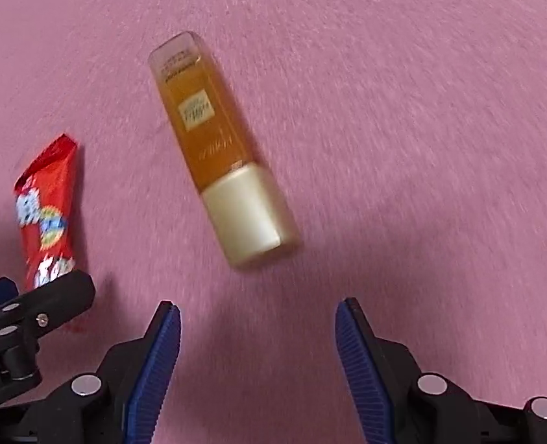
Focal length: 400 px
- Give me the depth of pixel x=543, y=327.
(A) 13.7 centimeters
(B) 20.6 centimeters
(C) 30.8 centimeters
- A
- I need the actual distance from pixel x=233, y=367 to pixel x=298, y=37, not the on-screen one.
(A) 16.8 centimeters
(B) 30.0 centimeters
- A
- How big is the depth gap between pixel x=298, y=37 and pixel x=481, y=259?
(A) 4.6 centimeters
(B) 6.8 centimeters
(C) 10.1 centimeters
(D) 14.9 centimeters
- A
- What's the depth to pixel x=233, y=367?
(A) 16.5 centimeters
(B) 42.3 centimeters
(C) 26.4 centimeters
- A
- Could you tell me how far apart pixel x=211, y=113 and pixel x=543, y=327 really are?
(A) 4.2 centimeters
(B) 8.5 centimeters
(C) 17.2 centimeters
- C
